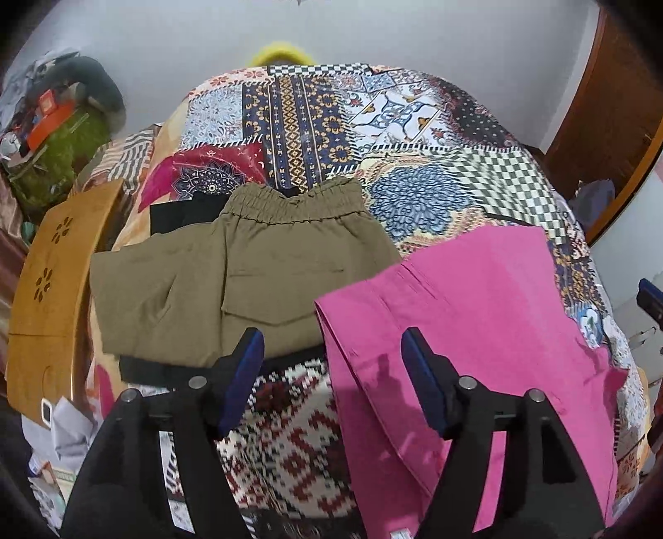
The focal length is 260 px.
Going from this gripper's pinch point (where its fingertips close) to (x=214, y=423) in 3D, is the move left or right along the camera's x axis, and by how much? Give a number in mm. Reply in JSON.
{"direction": "left", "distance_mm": 33}

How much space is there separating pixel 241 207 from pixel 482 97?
5.674 feet

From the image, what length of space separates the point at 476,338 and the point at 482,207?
152 mm

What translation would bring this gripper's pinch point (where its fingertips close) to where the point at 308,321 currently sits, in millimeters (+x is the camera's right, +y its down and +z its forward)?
(-20, 11, 80)

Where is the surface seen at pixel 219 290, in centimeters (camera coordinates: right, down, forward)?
(-11.1, 2.3, 23.2)

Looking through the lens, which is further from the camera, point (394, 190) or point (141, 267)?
point (394, 190)

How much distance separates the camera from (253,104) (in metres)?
0.383

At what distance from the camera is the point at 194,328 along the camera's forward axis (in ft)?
0.697

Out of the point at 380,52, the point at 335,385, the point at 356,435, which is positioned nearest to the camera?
the point at 356,435

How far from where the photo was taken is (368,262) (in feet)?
0.779

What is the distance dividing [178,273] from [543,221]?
21.25 inches

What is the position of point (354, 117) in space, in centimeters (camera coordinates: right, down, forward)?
(4.1, -28.1, 42.0)

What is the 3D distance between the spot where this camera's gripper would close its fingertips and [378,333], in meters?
0.054

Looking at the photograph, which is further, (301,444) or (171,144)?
(171,144)

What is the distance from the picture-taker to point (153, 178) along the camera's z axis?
12.99 inches

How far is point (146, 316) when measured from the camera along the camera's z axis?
204 millimetres

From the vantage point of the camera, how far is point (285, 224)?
0.884ft

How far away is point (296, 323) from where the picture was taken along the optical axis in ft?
0.695

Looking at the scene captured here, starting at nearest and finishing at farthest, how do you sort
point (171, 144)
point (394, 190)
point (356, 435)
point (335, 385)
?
point (356, 435) < point (335, 385) < point (394, 190) < point (171, 144)

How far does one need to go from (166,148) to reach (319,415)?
1.624ft

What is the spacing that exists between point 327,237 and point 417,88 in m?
0.416

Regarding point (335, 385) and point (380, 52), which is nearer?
point (335, 385)

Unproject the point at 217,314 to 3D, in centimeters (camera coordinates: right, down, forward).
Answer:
(-10.9, 4.5, 22.1)

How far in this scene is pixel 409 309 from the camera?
178 mm

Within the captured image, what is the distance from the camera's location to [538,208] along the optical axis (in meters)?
0.324

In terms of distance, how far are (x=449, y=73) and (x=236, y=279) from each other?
1568 mm

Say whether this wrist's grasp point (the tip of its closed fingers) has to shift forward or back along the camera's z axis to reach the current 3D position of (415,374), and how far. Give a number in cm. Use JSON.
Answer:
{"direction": "back", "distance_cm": 4.9}
